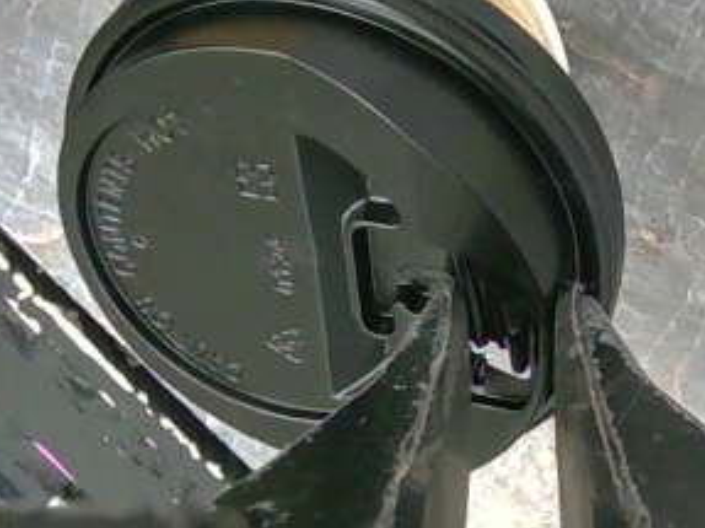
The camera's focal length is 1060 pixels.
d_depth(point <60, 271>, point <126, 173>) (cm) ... 20.2
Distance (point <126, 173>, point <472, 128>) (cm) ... 5.3
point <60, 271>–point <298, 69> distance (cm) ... 24.3
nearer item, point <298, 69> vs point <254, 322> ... point <298, 69>
